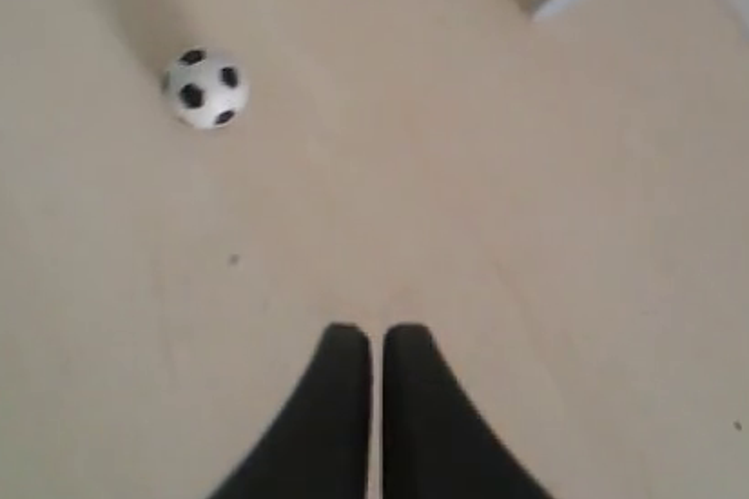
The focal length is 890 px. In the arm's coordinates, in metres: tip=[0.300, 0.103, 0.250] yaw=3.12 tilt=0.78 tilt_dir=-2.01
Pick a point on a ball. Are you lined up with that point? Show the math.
Ball: at (205, 86)
Where the gripper would land, going straight down: (122, 438)
Gap right in the picture ~ 0.014 m
Gap up in the picture ~ 0.138 m
Picture right, in the arm's axes = (cos(yaw), sin(yaw)) = (cos(3.12), sin(3.12)) = (-1.000, 0.022)
Picture up, in the arm's axes = (-sin(yaw), cos(yaw)) = (-0.022, -1.000)
Move = gap right * picture right + gap up * picture up = 0.014 * (-1.000, 0.022) + 0.138 * (-0.022, -1.000) = (-0.017, -0.138) m
New position = tip + move = (0.300, 0.103) + (-0.017, -0.138) = (0.283, -0.035) m
Distance to move = sqrt((-0.017)**2 + (-0.138)**2) = 0.139 m
Lined up (within 0.02 m)? 0.139 >= 0.02, so no
